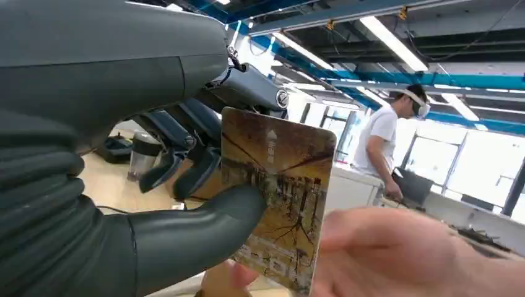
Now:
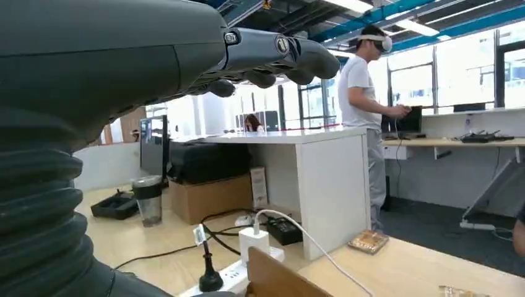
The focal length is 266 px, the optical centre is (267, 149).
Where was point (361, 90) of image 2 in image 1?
[382, 141]
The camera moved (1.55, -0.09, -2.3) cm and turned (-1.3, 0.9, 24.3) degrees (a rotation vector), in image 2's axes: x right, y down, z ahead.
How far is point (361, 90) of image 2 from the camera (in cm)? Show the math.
Match in image 1: (382, 141)
Lens distortion: small
With the camera's turn undone = (382, 141) rotated by (1.3, -0.9, -24.3) degrees = (363, 90)
Shift in x = 363 - 361 = 2 px, too small to triangulate
Depth ≈ 169.9 cm
